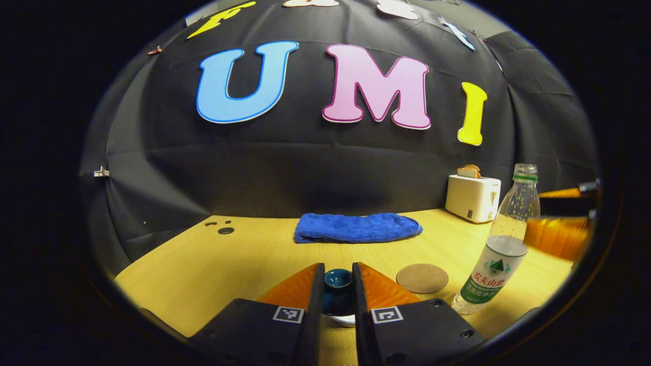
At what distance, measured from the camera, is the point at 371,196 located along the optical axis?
1.828 ft

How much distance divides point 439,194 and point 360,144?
15.10 inches

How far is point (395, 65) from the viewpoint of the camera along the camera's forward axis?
15.65 inches

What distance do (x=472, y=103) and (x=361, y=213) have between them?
656 mm

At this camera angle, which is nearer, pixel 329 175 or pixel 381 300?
pixel 381 300

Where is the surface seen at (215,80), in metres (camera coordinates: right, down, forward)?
(-0.334, -0.343, 0.354)

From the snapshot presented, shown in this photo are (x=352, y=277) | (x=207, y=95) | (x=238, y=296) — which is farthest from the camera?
(x=207, y=95)

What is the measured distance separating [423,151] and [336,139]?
28.8 centimetres

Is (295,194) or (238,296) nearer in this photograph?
(238,296)

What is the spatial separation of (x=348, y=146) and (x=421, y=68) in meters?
0.41

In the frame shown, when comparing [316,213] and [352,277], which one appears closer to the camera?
[352,277]

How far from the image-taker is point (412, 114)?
0.45m

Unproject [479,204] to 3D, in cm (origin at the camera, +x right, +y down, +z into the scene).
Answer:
(48.3, 7.8, 39.2)

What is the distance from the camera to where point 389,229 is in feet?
1.44

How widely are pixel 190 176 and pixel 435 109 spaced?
86.0cm

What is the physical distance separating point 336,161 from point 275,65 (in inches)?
15.09

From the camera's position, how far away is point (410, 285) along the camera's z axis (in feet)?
0.71

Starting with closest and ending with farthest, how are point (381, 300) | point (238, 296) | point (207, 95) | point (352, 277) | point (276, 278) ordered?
point (381, 300)
point (352, 277)
point (238, 296)
point (276, 278)
point (207, 95)

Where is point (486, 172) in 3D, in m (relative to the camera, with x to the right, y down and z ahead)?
(0.689, -0.056, 0.513)

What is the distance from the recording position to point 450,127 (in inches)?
18.30

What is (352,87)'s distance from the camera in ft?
1.40

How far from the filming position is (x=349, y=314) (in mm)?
88

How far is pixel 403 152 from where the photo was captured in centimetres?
50.3
